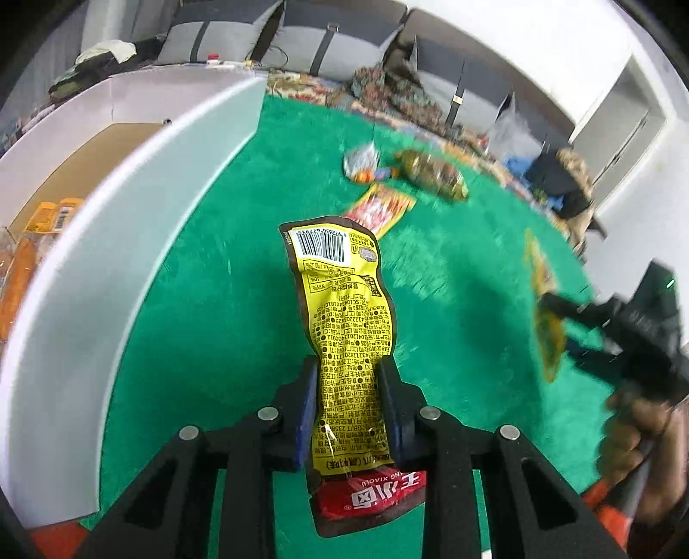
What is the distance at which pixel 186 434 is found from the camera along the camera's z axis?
0.061m

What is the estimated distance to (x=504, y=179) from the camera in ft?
2.998

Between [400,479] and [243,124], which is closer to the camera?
[400,479]

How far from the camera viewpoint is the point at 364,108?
758 millimetres

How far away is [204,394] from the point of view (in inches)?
5.85

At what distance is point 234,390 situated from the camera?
158 mm

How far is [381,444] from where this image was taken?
0.323 feet

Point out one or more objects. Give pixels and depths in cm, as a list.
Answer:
- crumpled silver wrapper (361, 158): 31.8 cm
- flat red-and-yellow sachet (379, 211): 28.0 cm
- white box wall (142, 240): 14.1 cm
- green patterned tablecloth (224, 267): 20.1 cm

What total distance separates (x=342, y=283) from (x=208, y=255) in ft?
0.452

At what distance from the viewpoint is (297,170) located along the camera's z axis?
0.990ft

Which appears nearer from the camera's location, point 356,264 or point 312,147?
point 356,264

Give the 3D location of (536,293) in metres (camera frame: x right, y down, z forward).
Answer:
(0.182, -0.002, 0.210)

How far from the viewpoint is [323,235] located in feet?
0.455

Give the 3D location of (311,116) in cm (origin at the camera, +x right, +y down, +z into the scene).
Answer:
(-6.9, -33.9, 41.5)

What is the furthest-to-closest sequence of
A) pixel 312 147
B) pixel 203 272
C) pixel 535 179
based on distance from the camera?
1. pixel 535 179
2. pixel 312 147
3. pixel 203 272

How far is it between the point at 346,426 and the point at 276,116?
0.482 metres

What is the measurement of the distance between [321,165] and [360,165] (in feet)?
0.173

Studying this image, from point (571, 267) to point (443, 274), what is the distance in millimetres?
550
